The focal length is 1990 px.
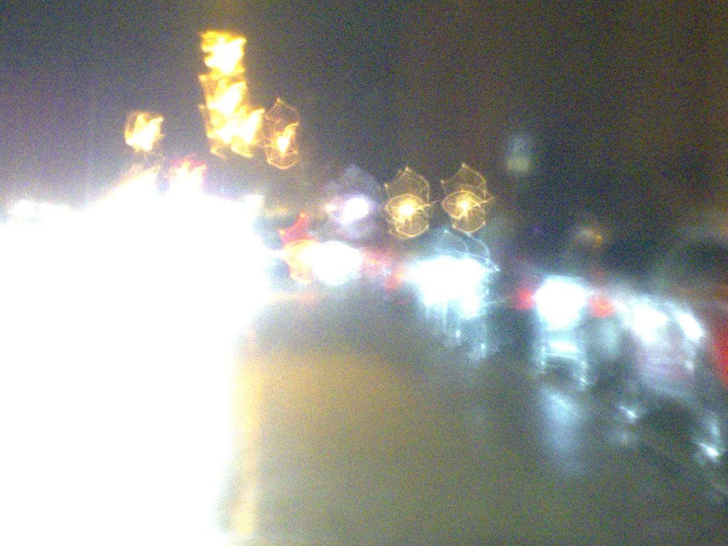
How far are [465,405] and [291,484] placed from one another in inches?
204

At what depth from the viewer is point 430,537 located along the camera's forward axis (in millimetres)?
10317

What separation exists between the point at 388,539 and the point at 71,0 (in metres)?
39.6

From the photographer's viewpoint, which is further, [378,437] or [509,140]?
[509,140]

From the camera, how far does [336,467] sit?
1305 centimetres

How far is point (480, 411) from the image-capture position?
17063mm

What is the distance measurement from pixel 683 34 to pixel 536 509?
47120 millimetres

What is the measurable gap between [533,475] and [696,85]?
44.5 m

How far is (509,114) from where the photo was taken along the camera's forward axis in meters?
38.8

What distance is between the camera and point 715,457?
13271 millimetres

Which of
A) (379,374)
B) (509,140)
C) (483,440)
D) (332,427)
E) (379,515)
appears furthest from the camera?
(509,140)

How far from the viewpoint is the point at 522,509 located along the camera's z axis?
11.1 m

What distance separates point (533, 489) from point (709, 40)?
138ft

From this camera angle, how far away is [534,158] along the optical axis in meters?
38.8

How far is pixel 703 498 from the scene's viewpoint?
11747 mm

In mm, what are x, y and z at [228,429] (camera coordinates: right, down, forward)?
(-1029, 1174, 15062)

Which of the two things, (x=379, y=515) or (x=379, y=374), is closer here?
(x=379, y=515)

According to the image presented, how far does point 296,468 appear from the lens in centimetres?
1279

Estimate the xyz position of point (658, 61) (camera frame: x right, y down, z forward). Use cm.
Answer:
(916, -654, 6176)

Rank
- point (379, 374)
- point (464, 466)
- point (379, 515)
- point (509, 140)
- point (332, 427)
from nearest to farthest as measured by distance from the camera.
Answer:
point (379, 515) → point (464, 466) → point (332, 427) → point (379, 374) → point (509, 140)

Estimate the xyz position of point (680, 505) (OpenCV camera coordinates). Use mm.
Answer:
(1814, 1326, 11411)

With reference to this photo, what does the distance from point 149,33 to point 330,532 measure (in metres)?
40.5

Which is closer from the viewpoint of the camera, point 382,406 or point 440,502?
point 440,502
